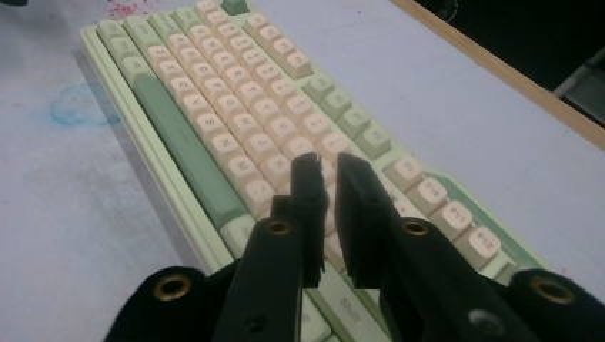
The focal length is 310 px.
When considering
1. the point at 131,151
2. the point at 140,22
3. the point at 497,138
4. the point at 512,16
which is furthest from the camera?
the point at 512,16

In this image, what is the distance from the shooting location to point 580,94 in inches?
50.00

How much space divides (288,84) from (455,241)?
14.4cm

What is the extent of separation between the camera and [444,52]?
371mm

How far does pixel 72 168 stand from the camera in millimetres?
182

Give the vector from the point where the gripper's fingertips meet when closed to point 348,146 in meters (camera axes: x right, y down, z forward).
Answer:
(0.020, -0.022, 0.080)

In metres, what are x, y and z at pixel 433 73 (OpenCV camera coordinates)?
(0.143, -0.106, 0.336)

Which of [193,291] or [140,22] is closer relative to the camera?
[193,291]

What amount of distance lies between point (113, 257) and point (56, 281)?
0.025 m

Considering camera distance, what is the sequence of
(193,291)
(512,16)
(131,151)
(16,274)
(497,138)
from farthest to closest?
(512,16) → (497,138) → (131,151) → (16,274) → (193,291)

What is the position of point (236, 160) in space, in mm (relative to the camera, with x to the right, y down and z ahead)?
(-37, -6, 173)

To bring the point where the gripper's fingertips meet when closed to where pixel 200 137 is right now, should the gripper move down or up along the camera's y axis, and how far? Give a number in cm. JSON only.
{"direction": "up", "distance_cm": 2.7}

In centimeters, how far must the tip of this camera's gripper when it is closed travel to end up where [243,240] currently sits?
5.8

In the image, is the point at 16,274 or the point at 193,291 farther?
the point at 16,274

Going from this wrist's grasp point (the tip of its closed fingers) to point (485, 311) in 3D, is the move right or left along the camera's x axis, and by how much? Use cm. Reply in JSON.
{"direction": "right", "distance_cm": 2.1}

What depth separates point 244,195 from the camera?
0.164 m

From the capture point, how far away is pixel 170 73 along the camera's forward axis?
20.4 cm

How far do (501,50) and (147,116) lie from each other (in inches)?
70.80

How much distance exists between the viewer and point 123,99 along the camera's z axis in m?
0.196

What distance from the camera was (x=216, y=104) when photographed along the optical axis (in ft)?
0.654

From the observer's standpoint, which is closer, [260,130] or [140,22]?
[260,130]

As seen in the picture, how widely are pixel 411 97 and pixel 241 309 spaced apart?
0.291m

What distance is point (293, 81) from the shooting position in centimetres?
22.9

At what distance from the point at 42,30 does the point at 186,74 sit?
0.143m

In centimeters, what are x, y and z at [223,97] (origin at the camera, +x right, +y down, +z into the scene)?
(-5.1, -4.7, 20.0)

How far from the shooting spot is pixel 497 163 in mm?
268

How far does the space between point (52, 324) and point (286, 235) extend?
5.39 inches
